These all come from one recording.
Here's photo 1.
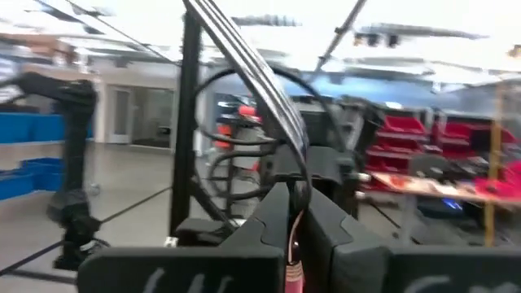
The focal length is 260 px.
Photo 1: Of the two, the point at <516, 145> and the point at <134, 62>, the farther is the point at <134, 62>.
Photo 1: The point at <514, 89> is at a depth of 384 centimetres.
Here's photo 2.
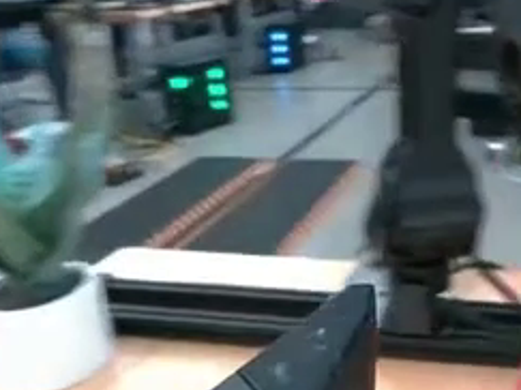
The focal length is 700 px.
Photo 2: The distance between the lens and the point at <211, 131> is 481 centimetres.
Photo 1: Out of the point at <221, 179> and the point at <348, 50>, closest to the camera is the point at <221, 179>.
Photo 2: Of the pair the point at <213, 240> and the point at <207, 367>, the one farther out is the point at <213, 240>.
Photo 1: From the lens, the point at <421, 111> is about 390 centimetres away.
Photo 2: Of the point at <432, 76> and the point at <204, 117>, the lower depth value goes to the point at <432, 76>.
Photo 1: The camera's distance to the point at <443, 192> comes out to 208 centimetres.
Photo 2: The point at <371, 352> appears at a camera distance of 9 centimetres.
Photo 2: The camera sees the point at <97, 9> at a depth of 462 centimetres.
